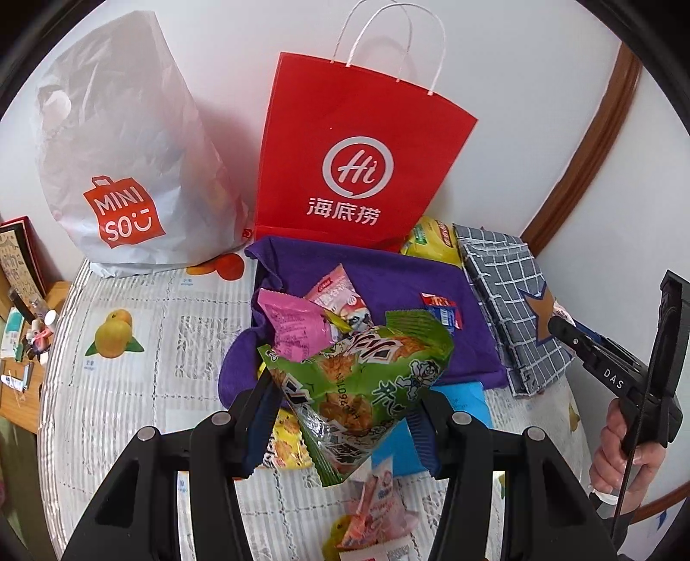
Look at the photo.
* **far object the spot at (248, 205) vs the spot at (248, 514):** The spot at (248, 205)
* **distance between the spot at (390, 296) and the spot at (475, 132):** 346 millimeters
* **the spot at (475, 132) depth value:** 364 millimeters
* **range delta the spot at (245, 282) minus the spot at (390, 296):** -53 millimeters
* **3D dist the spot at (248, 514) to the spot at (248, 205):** 422 millimeters
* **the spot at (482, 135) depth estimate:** 370 millimeters
